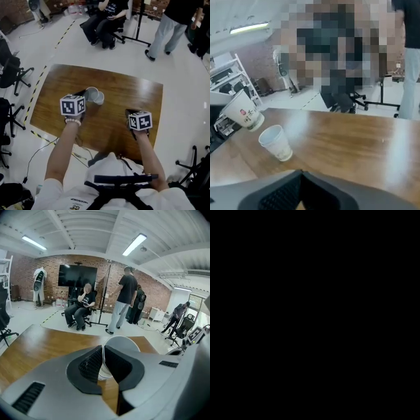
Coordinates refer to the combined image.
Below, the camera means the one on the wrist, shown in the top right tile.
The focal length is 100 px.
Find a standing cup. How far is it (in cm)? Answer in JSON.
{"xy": [276, 142], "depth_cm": 25.5}
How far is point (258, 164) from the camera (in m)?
0.33
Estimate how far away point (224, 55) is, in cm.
393.5
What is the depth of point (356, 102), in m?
1.51
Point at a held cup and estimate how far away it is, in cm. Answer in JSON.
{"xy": [242, 111], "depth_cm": 20.1}
